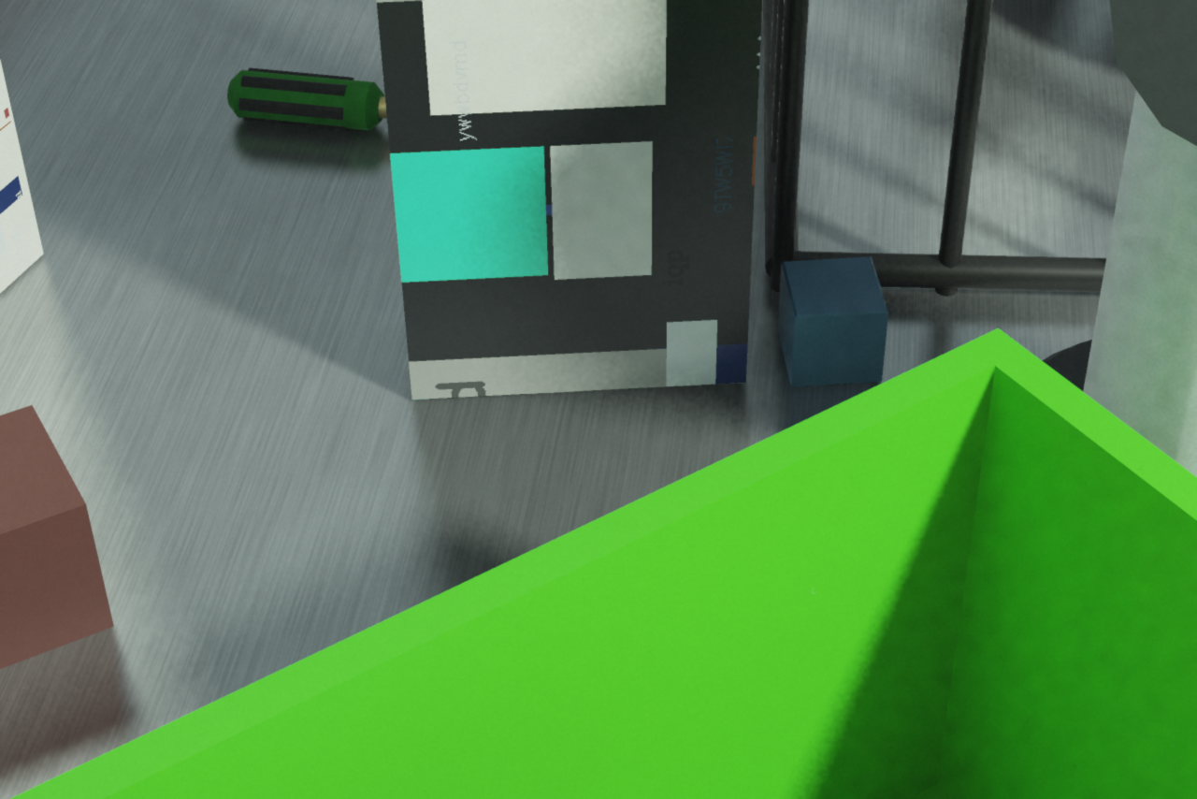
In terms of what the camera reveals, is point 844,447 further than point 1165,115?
No

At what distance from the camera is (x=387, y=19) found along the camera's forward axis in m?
0.49

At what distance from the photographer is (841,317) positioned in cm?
55.6

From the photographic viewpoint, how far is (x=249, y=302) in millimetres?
602

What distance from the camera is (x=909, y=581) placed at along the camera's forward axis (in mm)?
412

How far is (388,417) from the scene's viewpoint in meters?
0.56

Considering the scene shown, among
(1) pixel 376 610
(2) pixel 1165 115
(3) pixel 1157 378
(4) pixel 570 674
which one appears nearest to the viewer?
(4) pixel 570 674

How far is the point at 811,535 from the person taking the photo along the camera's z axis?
0.38 meters

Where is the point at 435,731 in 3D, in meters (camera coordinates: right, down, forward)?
(-0.027, 0.054, 0.352)

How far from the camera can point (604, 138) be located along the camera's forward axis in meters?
0.52

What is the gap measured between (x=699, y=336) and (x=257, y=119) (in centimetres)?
18.5

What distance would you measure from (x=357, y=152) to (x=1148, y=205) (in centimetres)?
28.9

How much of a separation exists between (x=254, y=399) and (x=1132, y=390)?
232 mm

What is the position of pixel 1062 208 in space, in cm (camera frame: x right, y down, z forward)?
(13.7, -5.6, 63.2)

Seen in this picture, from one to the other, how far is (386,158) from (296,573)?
179 mm

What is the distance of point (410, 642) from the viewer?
1.108ft

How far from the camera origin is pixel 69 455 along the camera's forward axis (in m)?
0.55

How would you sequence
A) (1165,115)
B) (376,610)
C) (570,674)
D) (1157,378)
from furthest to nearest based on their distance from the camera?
(376,610) → (1157,378) → (1165,115) → (570,674)

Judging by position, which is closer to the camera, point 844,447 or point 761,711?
point 844,447

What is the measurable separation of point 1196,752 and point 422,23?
23.9cm

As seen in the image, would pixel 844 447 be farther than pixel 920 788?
No

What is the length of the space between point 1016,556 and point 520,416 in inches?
7.42

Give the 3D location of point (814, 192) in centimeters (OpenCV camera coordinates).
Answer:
(6.5, -6.2, 64.0)
